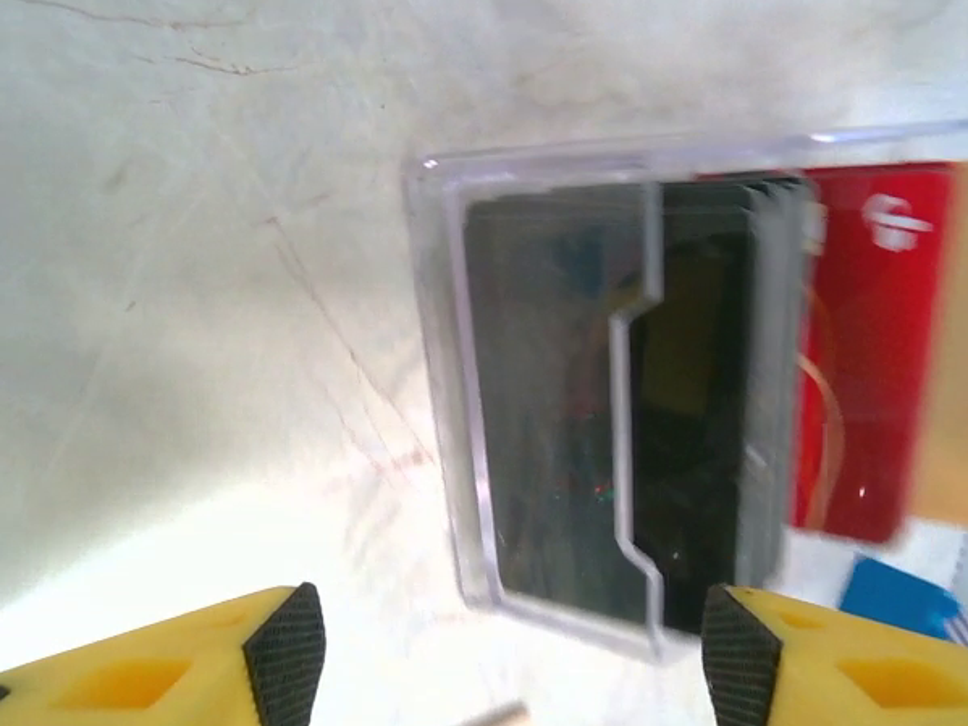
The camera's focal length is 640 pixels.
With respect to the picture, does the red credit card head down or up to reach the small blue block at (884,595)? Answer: down
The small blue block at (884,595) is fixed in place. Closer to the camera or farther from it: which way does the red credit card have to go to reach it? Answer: farther
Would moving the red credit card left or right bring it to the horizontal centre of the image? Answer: left
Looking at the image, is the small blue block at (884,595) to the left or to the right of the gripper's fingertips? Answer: right
